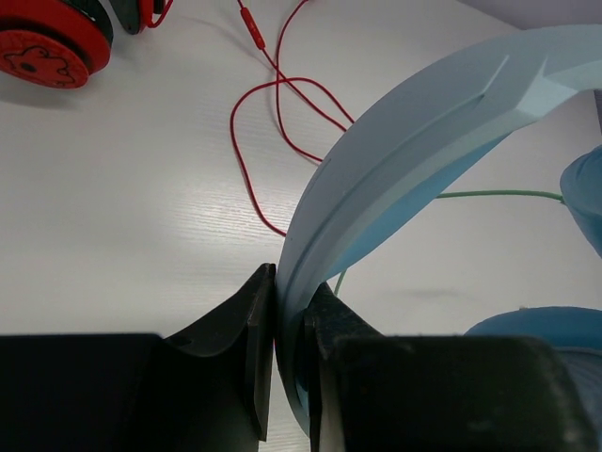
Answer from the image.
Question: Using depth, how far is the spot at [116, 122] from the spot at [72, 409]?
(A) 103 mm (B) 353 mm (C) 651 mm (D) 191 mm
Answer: B

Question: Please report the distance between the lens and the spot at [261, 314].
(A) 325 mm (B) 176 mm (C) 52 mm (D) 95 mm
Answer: D

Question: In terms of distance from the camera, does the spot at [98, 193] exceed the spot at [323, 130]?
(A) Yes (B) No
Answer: B

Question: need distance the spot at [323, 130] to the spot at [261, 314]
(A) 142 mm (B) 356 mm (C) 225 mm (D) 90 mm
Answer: B

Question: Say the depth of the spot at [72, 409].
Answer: 30 mm.

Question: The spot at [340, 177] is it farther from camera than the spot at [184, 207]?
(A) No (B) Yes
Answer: A

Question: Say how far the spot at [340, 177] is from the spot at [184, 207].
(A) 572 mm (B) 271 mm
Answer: B

